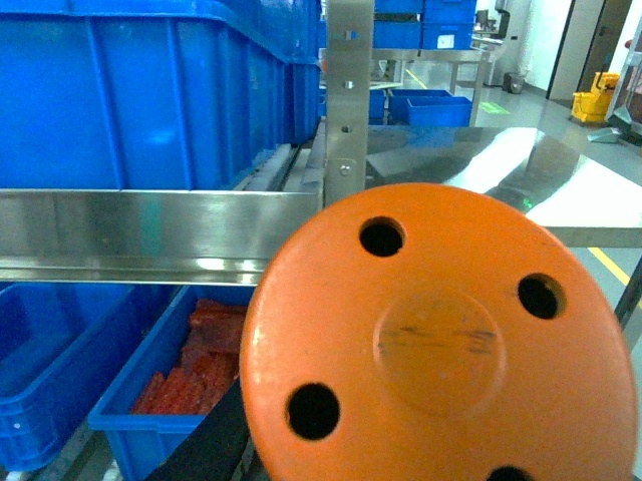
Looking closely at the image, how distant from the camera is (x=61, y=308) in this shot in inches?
40.57

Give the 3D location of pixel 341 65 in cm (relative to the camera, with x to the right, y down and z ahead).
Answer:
(1.3, -19.9, 43.3)

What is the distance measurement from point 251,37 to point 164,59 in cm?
13.9

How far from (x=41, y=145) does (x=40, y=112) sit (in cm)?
3.0

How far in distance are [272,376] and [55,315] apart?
3.940 ft

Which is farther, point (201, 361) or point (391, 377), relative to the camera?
point (201, 361)

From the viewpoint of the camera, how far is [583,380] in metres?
0.068

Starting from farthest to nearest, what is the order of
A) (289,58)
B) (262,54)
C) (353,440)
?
(289,58), (262,54), (353,440)

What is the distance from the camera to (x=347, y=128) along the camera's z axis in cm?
47.1

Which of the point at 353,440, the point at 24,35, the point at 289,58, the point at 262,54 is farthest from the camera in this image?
the point at 289,58

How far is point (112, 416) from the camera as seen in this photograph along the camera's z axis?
0.625m

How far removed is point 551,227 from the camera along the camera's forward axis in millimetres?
619

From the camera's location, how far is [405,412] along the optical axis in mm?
68

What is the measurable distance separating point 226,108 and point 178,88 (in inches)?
1.89

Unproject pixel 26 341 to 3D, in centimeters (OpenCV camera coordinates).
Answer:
(-77.8, 23.6, 103.1)

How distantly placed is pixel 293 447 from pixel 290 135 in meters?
0.827

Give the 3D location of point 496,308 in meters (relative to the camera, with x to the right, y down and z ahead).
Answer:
(0.030, 0.011, 0.074)

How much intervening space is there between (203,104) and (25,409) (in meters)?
0.639

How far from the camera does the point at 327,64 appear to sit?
42.5 centimetres

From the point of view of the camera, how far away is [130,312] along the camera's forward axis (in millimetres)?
1016

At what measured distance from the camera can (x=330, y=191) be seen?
1.649 ft

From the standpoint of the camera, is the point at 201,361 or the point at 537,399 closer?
the point at 537,399

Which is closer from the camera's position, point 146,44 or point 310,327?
point 310,327
